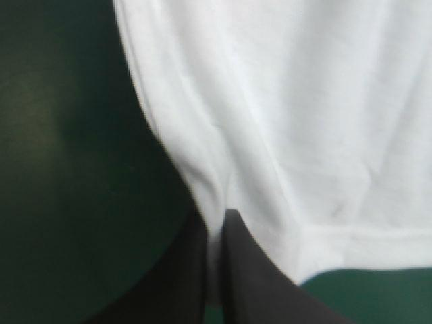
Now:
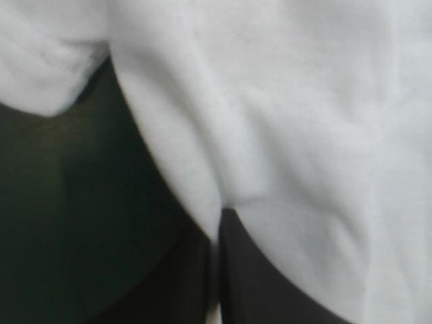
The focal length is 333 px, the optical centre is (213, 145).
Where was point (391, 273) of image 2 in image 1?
[340, 179]
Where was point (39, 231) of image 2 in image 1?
[20, 186]
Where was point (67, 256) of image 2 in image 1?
[51, 206]
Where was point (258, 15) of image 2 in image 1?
out of view
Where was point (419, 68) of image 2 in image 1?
out of view
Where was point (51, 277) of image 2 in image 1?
[40, 228]
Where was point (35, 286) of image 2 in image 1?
[26, 238]
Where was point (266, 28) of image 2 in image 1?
out of view
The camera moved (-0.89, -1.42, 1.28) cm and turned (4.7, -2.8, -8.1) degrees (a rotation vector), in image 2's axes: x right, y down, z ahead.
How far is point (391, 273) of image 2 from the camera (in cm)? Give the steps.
Same point in image 1: (340, 179)
Lens distortion: small
Corrected for the turn = (340, 179) rotated by (-4.7, 2.8, 8.1) degrees = (353, 227)
Parallax in y = 227 - 273 = -46 px
Pixels from centre = 227 - 145 = 82 px
Depth = (focal length · move down - pixels from centre · move ahead) / parallax = (333 · (-1.42) - 82 · 1.28) / (-46) = (-472.86 - 104.96) / (-46) = -577.82 / (-46) = 12.6 cm
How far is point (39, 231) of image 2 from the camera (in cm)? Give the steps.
Same point in image 1: (20, 186)
Lens distortion: small
Corrected for the turn = (20, 186) rotated by (-4.7, 2.8, 8.1) degrees = (34, 186)
Parallax in y = 186 - 231 = -45 px
Pixels from centre = 186 - 145 = 41 px
Depth = (focal length · move down - pixels from centre · move ahead) / parallax = (333 · (-1.42) - 41 · 1.28) / (-45) = (-472.86 - 52.48) / (-45) = -525.34 / (-45) = 11.7 cm
